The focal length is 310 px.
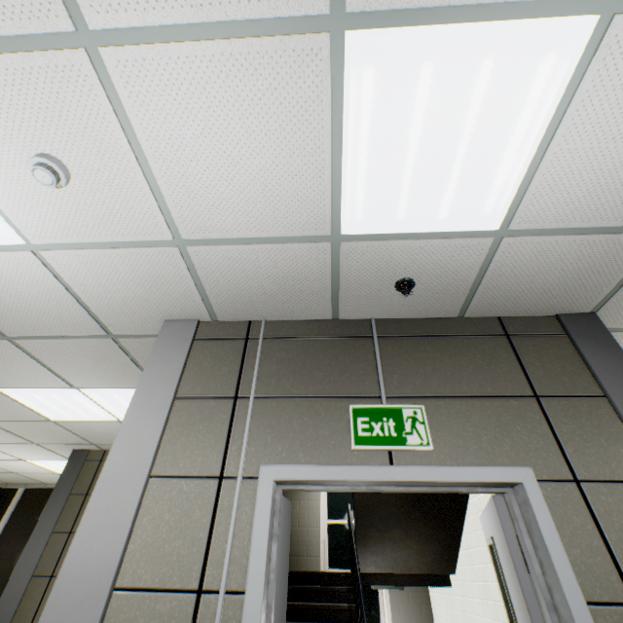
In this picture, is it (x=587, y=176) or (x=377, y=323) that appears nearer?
(x=587, y=176)

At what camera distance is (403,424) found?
1.94 metres

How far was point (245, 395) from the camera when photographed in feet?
7.09

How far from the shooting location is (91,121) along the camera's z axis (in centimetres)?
147

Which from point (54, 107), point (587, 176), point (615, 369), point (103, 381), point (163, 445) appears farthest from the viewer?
point (103, 381)

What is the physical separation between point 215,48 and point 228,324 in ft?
5.89

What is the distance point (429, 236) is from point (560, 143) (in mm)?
722

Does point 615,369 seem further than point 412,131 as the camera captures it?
Yes

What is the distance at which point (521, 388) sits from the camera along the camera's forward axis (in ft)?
6.86

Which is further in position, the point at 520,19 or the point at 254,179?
the point at 254,179

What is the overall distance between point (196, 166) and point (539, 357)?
2.56 m

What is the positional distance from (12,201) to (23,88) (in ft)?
2.35

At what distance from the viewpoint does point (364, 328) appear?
248 centimetres

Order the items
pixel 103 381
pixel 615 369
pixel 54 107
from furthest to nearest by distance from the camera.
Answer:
pixel 103 381
pixel 615 369
pixel 54 107

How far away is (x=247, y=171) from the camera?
5.38ft

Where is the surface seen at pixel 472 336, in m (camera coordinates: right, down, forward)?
(1.23, 0.19, 2.38)

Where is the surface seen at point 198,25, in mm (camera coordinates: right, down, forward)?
(-443, -1116, 1217)

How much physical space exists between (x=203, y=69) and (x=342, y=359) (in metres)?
1.83

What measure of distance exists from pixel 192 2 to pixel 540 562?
2.93 meters

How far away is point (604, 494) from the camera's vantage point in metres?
1.68

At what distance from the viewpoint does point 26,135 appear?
5.01ft

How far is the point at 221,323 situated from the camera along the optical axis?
2.59 m

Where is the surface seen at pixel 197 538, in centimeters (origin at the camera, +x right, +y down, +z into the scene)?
(-60, 120, 165)
